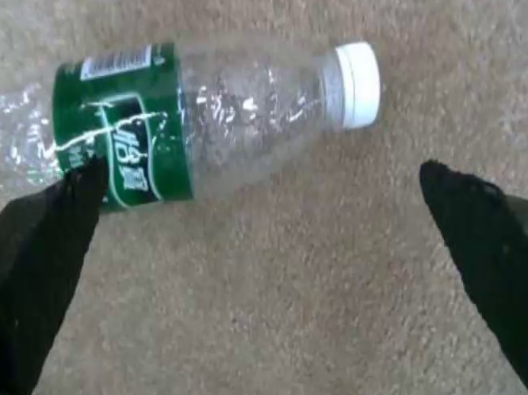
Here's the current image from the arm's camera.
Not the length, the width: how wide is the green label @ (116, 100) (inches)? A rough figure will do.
2 inches
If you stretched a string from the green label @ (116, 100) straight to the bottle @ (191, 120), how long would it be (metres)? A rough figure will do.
0.03 metres
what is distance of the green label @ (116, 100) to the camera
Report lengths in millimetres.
162 millimetres
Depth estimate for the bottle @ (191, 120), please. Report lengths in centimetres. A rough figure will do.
17 centimetres
